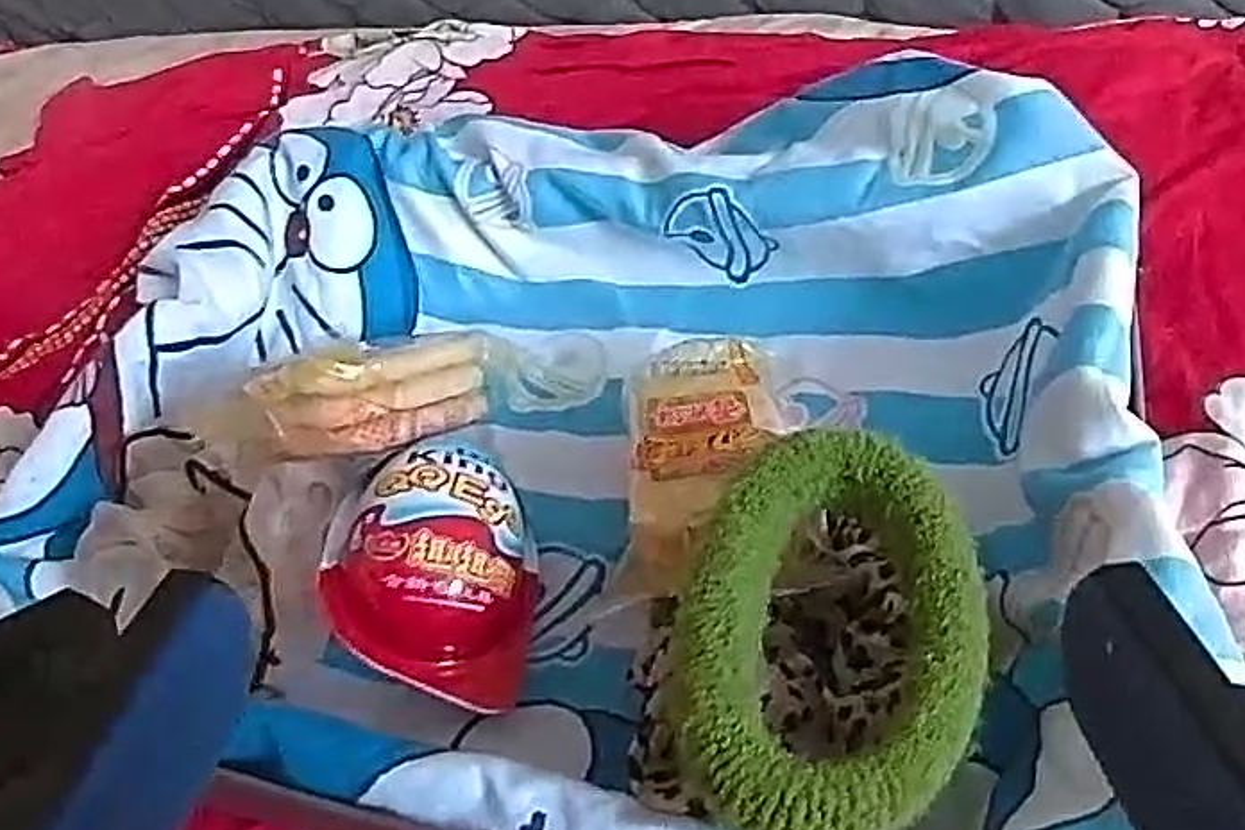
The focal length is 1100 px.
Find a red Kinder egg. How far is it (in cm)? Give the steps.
Location: (430, 560)
Opposite edges: (342, 525), (535, 607)
Apparent span = sqrt((535 - 342)^2 + (607 - 525)^2) = 210 px
True span: about 5.0 cm
Depth = focal length * true span / apparent span = 1100 * 5.0 / 210 = 26.2 cm
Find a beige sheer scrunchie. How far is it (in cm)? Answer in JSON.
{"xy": [174, 508], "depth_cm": 27.9}
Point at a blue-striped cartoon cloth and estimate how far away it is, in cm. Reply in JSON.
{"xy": [852, 206], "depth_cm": 32.4}
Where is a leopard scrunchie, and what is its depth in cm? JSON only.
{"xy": [841, 643], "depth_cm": 22.8}
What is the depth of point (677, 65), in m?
0.482
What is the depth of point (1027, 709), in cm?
20.6
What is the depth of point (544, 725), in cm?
24.7
